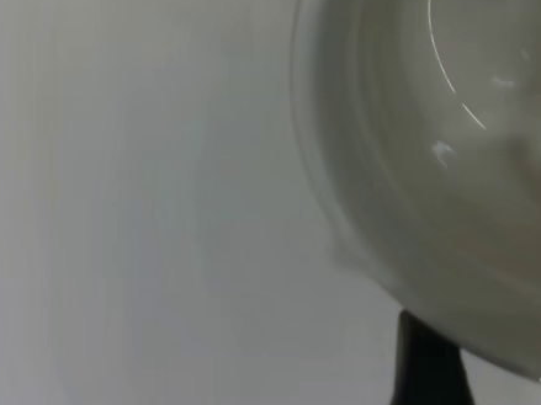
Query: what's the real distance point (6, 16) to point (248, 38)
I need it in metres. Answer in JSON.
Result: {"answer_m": 0.076}
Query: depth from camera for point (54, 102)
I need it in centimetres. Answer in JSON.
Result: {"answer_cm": 22.7}
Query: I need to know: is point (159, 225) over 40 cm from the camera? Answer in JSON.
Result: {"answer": false}
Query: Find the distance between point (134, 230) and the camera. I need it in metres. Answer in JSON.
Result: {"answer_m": 0.233}
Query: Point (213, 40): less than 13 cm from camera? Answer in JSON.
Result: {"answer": false}
